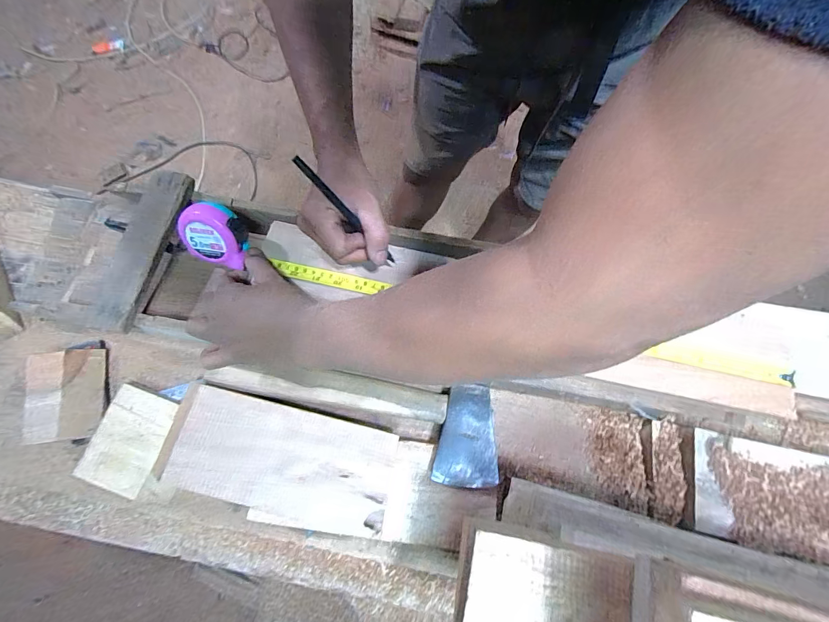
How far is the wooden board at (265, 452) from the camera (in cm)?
38.5
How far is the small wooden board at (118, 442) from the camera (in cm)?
40.5
